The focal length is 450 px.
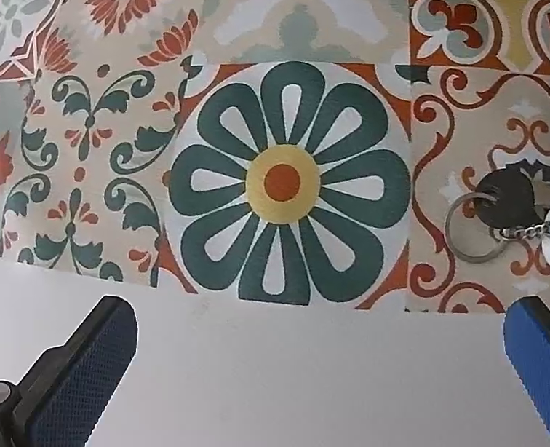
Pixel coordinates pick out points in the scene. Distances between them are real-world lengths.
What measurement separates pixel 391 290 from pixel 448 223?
1.18 inches

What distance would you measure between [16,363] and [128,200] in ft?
0.319

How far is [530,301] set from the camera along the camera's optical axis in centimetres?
9.7

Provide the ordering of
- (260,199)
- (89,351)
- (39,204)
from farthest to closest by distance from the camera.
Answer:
(39,204)
(260,199)
(89,351)

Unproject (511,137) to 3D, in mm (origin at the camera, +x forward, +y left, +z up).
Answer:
(146, -87, 30)

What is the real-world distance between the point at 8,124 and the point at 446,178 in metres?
0.209

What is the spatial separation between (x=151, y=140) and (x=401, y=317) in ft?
0.390

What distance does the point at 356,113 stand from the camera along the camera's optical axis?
160 mm

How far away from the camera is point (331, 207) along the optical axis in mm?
157

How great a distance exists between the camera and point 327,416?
146 mm

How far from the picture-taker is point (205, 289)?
16.2 cm

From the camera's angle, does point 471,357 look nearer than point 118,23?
Yes

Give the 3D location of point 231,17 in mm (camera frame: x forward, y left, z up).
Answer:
(180, 20, 89)

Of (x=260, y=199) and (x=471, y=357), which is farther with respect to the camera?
(x=260, y=199)

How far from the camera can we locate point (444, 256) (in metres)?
0.146

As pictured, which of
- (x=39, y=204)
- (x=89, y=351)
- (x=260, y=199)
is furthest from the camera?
(x=39, y=204)

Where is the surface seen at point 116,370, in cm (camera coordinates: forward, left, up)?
(10.1, 3.9, -3.6)

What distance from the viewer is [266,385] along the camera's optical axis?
0.498ft

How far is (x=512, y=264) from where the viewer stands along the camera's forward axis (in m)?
0.140

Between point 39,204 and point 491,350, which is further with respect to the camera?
point 39,204

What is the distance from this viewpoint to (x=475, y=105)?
0.495 feet

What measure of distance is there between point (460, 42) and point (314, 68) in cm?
6.0

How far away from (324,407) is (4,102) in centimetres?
21.3
